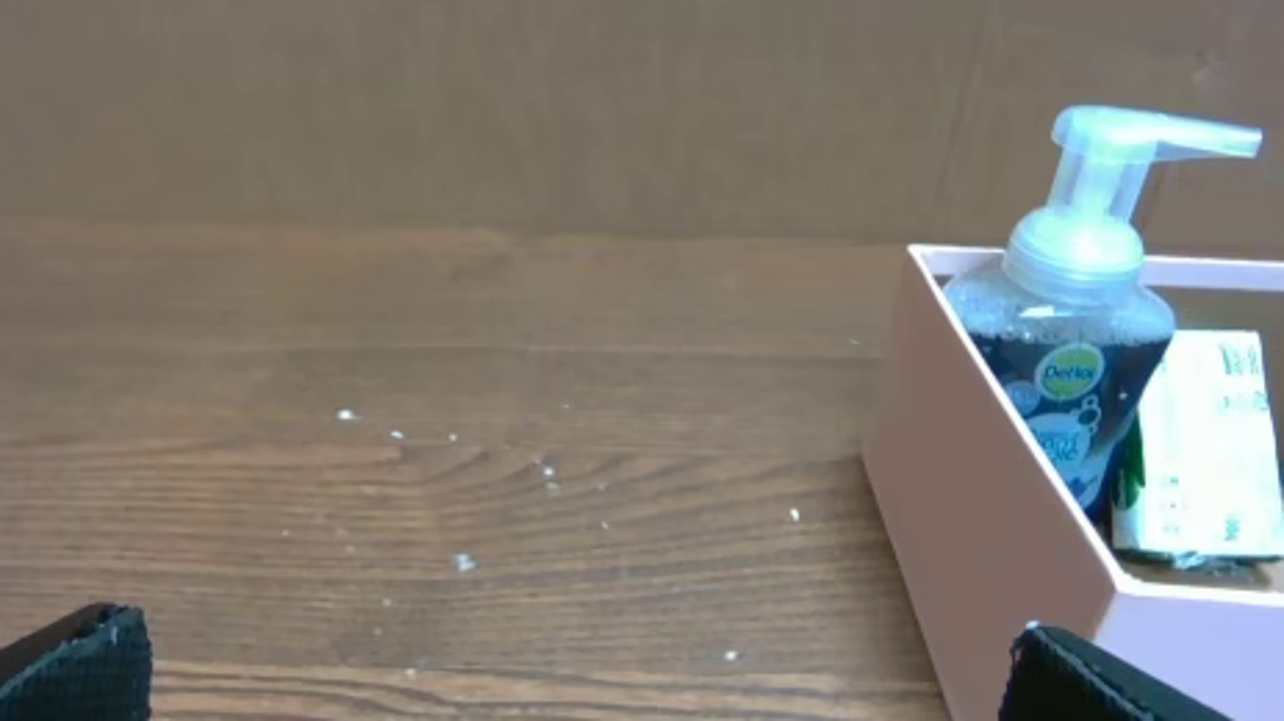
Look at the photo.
I'm about to grab the green-and-white Dettol soap packet. How wide is it? Measure in centimeters. Leave out the unit.
Answer: 5.5
In the real world, how long is the green-and-white Dettol soap packet? Measure in centimeters. Leave out the unit.
Answer: 8.5
Give the depth of the green-and-white Dettol soap packet relative to the camera. Measure in centimeters. Leave out the unit.
Answer: 33.3
